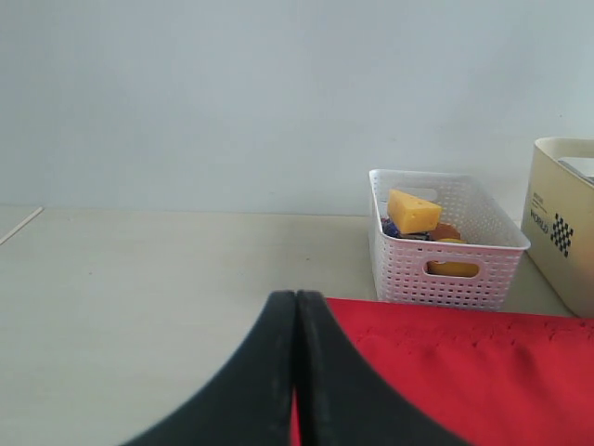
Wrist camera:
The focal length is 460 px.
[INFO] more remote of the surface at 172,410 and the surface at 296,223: The surface at 296,223
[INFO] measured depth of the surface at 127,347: 42 cm
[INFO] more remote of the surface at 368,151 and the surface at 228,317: The surface at 368,151
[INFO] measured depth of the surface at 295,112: 63 cm
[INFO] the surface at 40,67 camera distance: 60 cm
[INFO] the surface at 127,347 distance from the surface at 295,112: 36 cm
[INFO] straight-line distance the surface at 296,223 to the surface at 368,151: 15 cm
